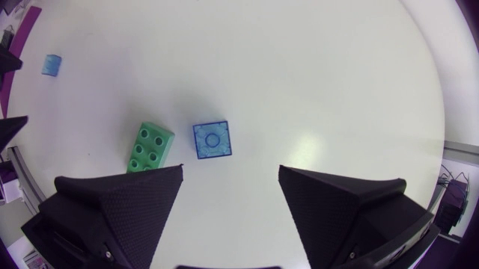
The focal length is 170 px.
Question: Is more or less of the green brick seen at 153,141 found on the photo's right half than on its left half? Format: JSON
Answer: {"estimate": "less"}

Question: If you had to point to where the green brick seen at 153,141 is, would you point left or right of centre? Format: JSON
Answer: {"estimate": "left"}

